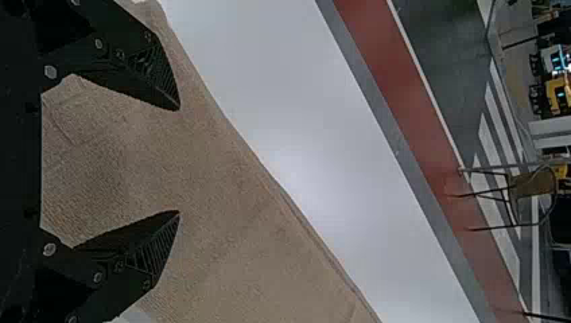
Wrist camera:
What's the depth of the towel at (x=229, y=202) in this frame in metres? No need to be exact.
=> Approx. 0.29 m
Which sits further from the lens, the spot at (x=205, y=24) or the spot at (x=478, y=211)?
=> The spot at (x=478, y=211)
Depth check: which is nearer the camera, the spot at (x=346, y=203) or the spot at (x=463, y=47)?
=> The spot at (x=346, y=203)
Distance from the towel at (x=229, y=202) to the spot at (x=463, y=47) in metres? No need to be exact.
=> Approx. 4.97 m
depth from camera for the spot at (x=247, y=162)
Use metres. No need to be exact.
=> Approx. 0.31 m
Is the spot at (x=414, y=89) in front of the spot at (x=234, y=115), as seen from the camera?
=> No
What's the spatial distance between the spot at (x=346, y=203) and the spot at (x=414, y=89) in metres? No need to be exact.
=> Approx. 2.63 m
